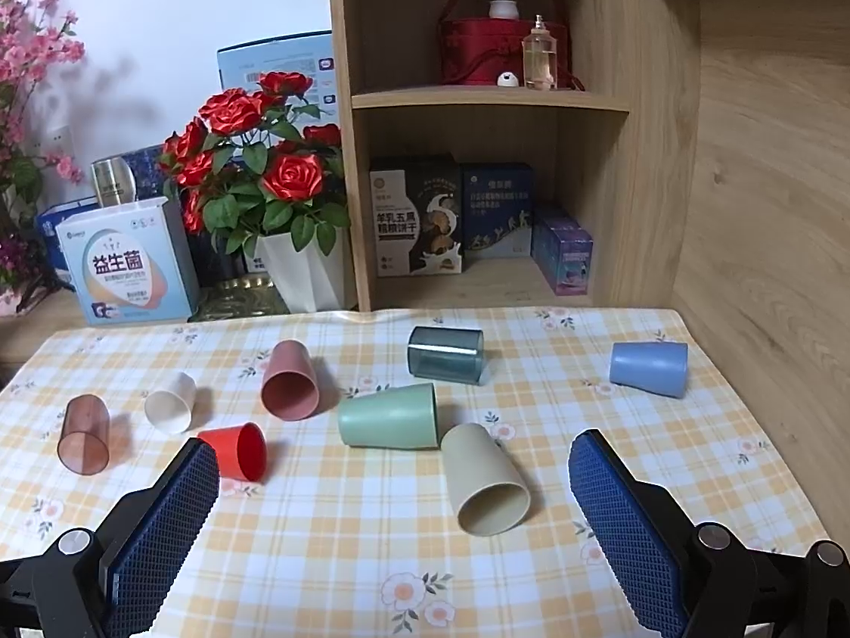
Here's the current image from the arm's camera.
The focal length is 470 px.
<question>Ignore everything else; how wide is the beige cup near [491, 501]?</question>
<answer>2.5 inches</answer>
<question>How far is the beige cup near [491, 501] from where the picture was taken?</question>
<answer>17.0 inches</answer>
